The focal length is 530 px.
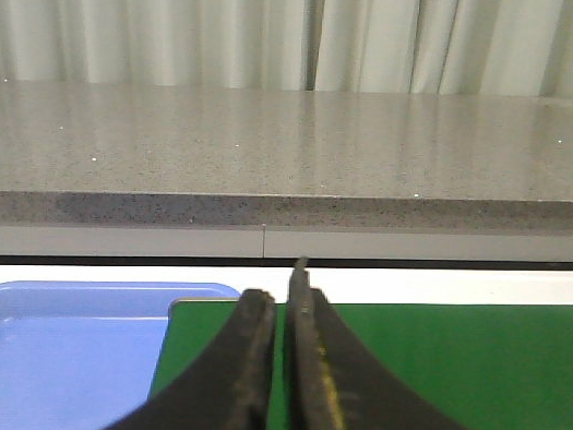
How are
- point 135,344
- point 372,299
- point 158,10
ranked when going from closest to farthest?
point 135,344 → point 372,299 → point 158,10

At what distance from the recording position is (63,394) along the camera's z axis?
44.2cm

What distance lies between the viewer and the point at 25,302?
0.532 metres

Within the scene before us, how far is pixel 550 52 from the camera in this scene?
1.151 metres

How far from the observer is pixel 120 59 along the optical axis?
1149 millimetres

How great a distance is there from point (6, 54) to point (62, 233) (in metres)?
0.691

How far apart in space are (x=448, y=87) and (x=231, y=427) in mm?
1208

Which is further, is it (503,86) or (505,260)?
(503,86)

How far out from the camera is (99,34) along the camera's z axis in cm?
110.2

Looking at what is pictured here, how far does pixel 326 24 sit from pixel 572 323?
838 millimetres

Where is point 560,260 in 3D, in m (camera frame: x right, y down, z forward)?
(0.332, 0.055, 0.657)

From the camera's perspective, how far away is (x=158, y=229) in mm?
624

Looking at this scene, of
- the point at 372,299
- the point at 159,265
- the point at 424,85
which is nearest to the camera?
the point at 372,299

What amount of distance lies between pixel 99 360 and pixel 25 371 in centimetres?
6.0

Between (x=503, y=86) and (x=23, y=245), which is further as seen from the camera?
(x=503, y=86)

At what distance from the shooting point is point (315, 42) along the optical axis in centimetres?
114.3

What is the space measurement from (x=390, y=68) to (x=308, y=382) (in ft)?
3.760

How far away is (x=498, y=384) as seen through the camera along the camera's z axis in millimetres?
377

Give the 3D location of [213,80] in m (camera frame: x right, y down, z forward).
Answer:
(-0.162, -0.298, 1.175)

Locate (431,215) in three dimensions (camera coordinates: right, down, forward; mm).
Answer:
(168, 0, 622)

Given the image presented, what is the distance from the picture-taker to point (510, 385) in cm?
37.6

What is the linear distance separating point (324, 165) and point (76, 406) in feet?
1.380

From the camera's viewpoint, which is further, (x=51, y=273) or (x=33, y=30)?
(x=33, y=30)
